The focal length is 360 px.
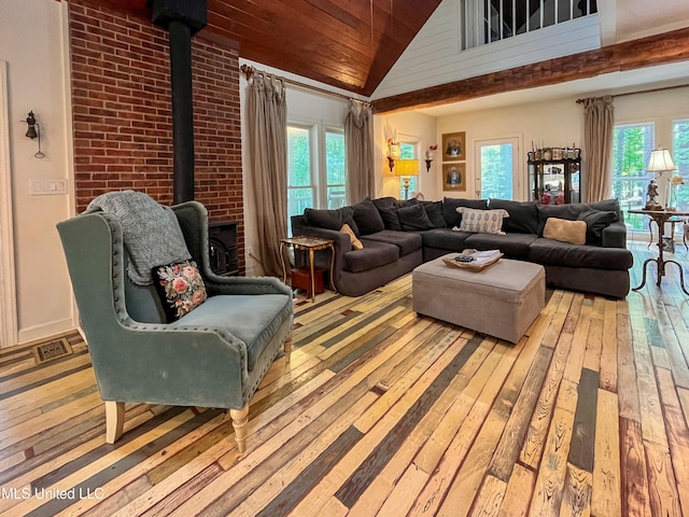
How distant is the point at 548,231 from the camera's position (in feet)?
13.3

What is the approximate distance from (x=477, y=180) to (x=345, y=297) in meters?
5.06

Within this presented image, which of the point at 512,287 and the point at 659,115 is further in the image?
the point at 659,115

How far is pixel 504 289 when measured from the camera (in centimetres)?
248

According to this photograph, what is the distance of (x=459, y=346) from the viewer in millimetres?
2520

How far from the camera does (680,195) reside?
5.65 metres

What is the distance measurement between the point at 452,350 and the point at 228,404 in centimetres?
155

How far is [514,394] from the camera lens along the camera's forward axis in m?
1.93

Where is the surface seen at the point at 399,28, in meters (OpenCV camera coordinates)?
(0.78, -3.23, 5.02)

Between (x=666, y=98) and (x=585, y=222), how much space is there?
12.2ft

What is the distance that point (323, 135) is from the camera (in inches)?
201

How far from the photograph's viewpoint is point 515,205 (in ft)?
15.0

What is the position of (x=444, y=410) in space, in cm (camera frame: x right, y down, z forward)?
(50, 77, 181)

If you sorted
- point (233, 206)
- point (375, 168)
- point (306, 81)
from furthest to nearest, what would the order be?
point (375, 168), point (306, 81), point (233, 206)

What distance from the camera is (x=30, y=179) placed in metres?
2.62

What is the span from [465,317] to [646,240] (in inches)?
215

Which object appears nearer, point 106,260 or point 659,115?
point 106,260

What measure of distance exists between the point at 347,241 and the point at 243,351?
7.48ft

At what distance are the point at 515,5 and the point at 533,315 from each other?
186 inches

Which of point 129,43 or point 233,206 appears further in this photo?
point 233,206

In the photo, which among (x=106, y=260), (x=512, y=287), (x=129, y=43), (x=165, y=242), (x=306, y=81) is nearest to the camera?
(x=106, y=260)

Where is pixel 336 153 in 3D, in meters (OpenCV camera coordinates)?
(-0.12, -1.59, 5.41)

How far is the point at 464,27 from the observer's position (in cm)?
504
